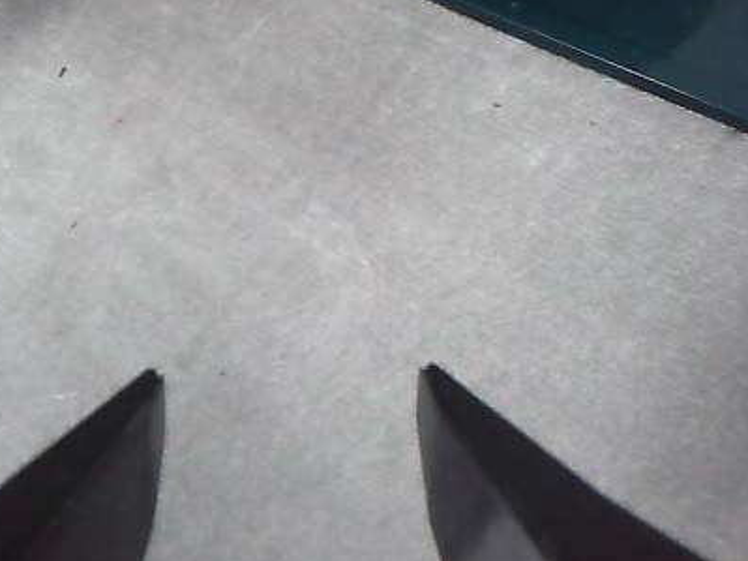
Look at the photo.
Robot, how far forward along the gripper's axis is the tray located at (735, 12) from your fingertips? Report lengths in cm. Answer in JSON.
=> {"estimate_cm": 20}
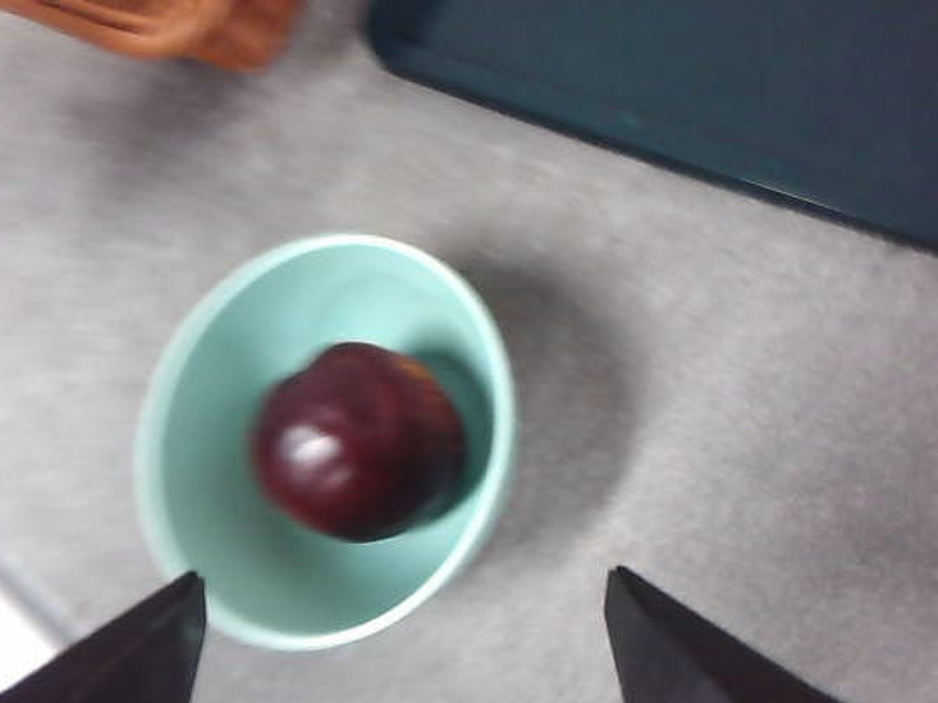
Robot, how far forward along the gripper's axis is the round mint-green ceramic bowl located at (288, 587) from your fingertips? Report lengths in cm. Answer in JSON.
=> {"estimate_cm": 10}
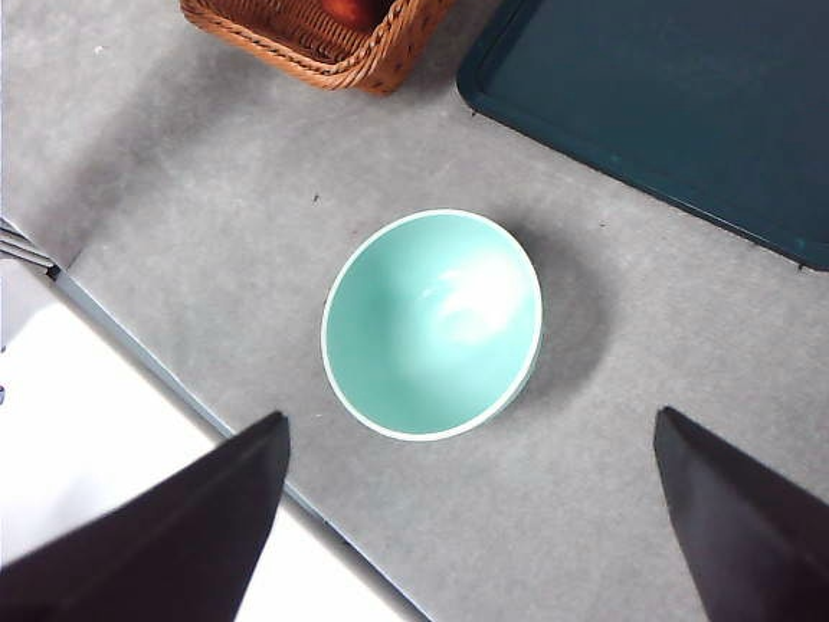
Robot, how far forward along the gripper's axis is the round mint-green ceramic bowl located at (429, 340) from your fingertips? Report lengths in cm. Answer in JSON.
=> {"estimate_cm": 24}
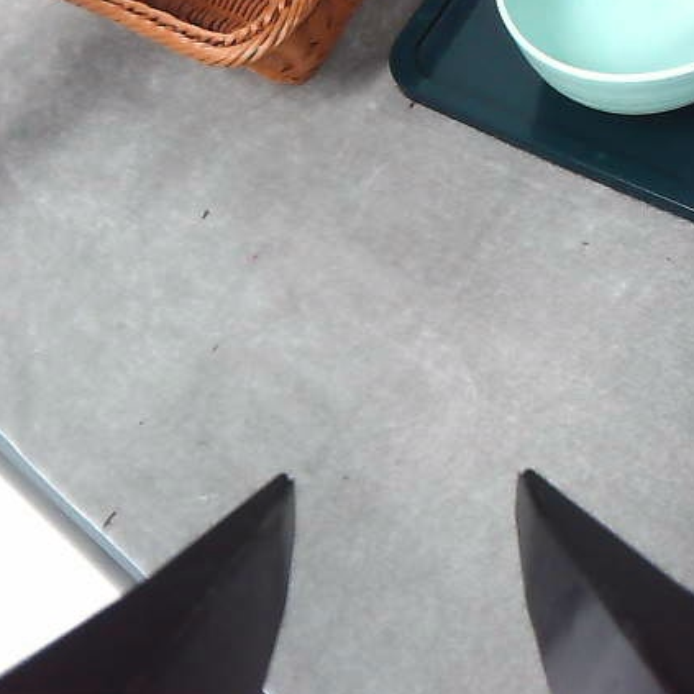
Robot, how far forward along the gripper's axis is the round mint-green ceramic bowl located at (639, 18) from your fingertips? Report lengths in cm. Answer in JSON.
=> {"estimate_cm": 26}
